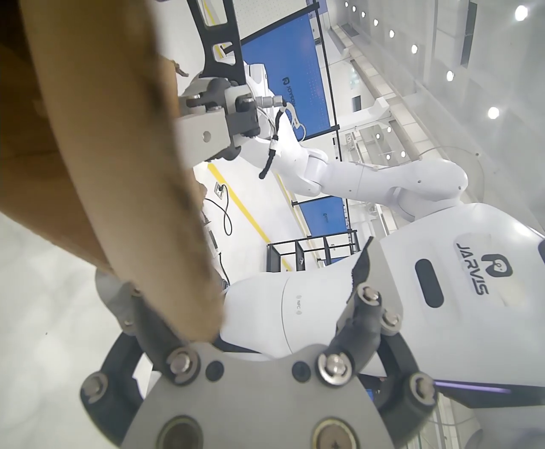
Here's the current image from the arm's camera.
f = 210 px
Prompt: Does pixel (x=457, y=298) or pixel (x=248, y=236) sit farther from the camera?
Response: pixel (x=248, y=236)

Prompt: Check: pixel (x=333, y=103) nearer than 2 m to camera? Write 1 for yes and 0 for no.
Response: 0

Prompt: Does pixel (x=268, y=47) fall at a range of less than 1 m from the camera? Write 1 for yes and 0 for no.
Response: 0

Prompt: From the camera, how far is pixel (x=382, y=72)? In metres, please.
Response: 5.00 m

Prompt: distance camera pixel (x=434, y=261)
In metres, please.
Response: 0.28 m

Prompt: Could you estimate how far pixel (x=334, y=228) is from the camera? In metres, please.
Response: 4.73 m

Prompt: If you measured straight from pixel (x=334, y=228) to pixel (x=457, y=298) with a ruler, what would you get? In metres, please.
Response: 4.72 m

